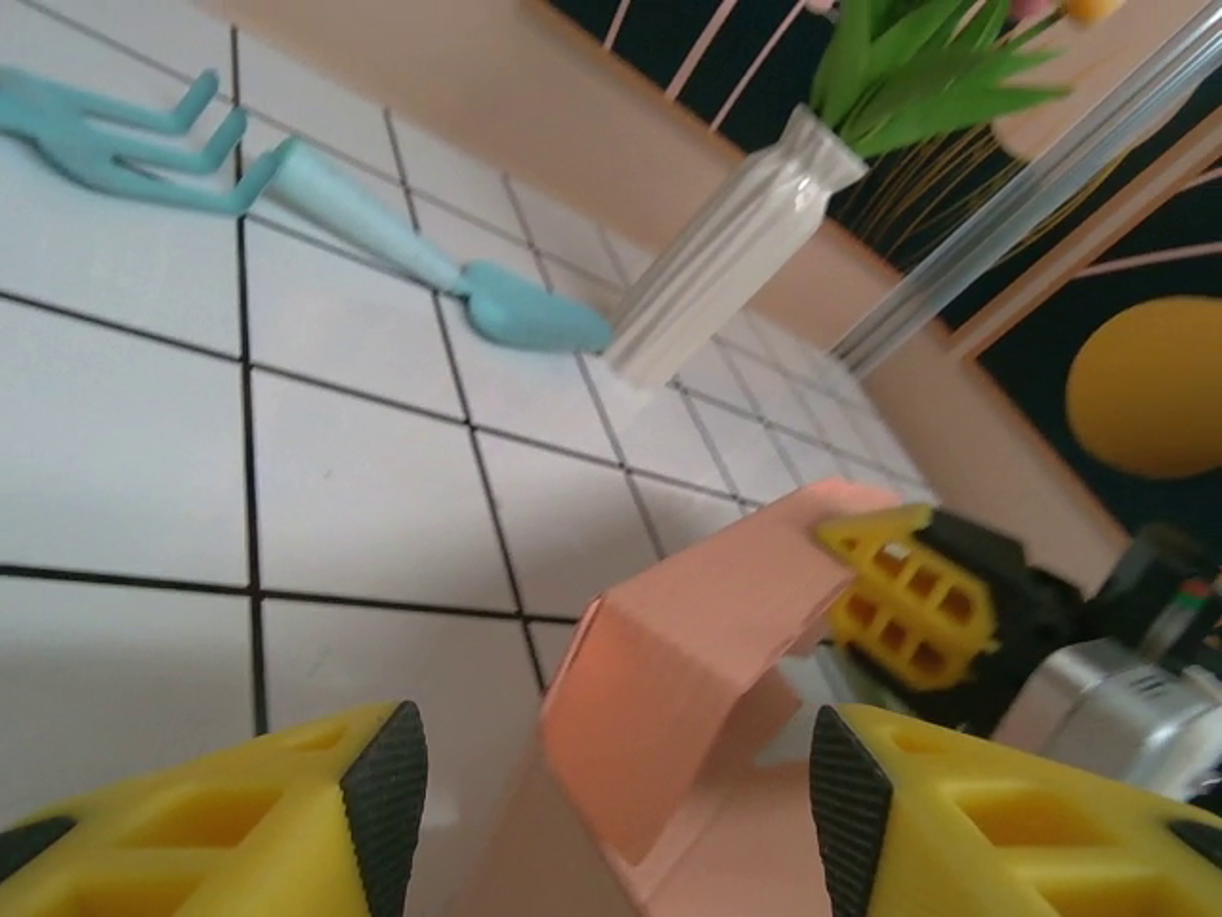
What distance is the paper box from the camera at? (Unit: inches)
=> About 6.3 inches.
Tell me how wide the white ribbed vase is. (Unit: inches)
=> About 2.2 inches.
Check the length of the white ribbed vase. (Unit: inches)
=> About 7.1 inches.
